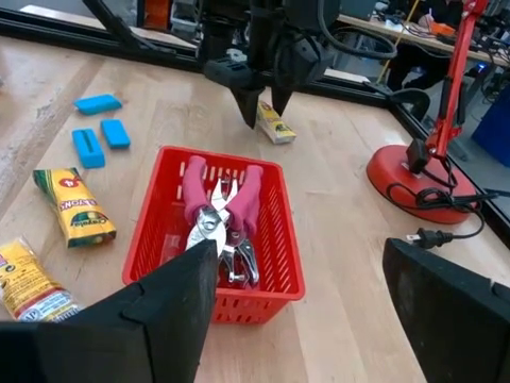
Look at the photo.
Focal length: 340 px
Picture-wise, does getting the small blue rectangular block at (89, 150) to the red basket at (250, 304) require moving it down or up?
down
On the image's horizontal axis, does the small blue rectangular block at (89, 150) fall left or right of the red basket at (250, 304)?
left
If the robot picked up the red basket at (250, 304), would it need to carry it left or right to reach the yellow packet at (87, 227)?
left
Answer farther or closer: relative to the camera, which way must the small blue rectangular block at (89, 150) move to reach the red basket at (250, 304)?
closer
